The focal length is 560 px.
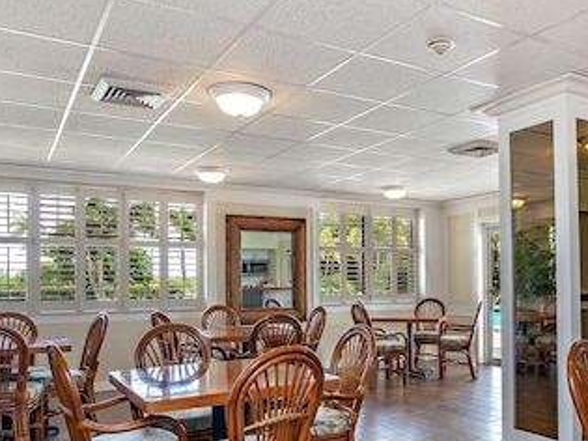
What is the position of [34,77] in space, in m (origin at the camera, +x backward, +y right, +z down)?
(-3.71, -1.56, -0.85)

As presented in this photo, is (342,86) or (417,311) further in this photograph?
(417,311)

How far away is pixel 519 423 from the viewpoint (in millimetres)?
3766

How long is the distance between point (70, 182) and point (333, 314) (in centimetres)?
383

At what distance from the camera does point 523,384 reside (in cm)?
378

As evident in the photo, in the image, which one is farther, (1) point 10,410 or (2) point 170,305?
(2) point 170,305

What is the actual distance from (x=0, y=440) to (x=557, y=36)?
4.97 metres

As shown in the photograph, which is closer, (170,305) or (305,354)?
(305,354)

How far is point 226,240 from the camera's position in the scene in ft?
24.6

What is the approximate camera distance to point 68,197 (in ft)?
22.2

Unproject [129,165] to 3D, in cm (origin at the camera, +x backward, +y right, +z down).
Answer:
(-640, -175, -57)

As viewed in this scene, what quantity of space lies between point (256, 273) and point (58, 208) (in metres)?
2.59

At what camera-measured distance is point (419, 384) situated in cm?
654

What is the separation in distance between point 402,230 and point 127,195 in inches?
166

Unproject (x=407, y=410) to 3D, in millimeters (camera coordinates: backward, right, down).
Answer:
(-5223, 1112, 1844)

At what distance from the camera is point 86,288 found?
6741 millimetres

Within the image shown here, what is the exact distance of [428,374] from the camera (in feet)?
23.4

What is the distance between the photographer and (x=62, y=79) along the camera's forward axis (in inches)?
147

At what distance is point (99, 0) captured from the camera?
2715 millimetres

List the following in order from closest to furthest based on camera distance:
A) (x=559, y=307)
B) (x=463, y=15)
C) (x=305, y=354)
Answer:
(x=305, y=354)
(x=463, y=15)
(x=559, y=307)

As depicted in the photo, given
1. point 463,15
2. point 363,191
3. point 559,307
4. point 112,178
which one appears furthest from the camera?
point 363,191

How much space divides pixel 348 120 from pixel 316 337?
6.66ft

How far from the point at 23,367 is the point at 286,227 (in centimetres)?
433
